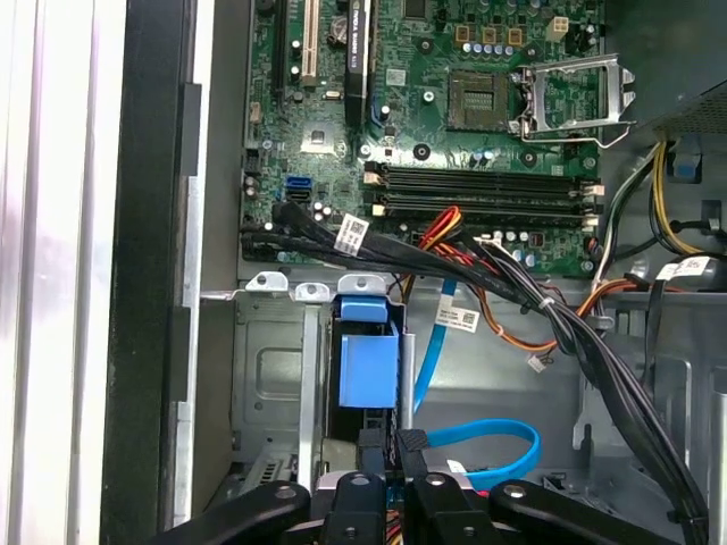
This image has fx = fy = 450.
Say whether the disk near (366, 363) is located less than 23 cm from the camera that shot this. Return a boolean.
True
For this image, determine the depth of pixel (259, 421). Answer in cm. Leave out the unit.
31.3
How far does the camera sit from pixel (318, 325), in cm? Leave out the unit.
16.9
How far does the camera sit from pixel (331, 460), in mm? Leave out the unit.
169
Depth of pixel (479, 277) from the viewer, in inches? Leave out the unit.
9.8
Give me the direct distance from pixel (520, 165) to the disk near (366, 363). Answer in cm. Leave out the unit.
21.4
